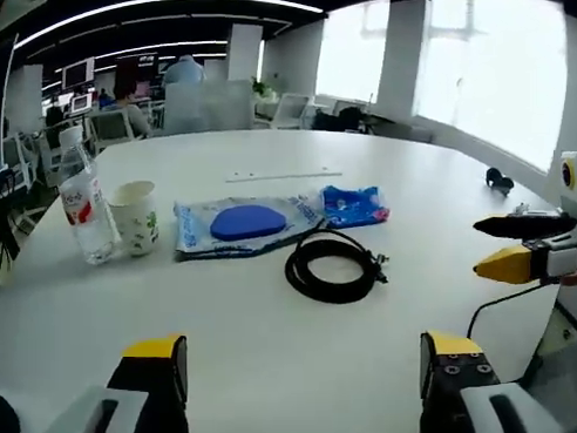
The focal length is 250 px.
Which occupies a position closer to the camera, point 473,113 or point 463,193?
point 463,193

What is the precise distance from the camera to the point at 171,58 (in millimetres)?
4597

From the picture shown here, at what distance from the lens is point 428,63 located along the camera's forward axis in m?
2.187

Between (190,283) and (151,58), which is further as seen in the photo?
(151,58)

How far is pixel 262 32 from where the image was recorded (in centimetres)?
474.5

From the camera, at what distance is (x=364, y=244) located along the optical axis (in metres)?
0.356

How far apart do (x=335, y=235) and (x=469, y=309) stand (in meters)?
0.225

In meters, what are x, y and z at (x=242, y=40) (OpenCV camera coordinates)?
(-1.044, -3.919, 4.448)

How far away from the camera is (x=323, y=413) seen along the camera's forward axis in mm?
146

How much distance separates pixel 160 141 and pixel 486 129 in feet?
8.731

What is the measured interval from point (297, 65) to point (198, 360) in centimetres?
557.5

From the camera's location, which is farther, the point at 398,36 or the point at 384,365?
the point at 398,36

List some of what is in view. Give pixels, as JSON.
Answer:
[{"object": "cable", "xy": [332, 268]}]

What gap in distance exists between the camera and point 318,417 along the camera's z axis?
14.3 centimetres

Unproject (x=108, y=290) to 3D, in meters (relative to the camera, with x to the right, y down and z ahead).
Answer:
(-0.212, 0.082, 0.226)

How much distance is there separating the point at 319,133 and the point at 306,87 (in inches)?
158.09

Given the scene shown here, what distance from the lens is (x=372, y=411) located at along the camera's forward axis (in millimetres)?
146

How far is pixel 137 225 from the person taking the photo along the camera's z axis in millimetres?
262
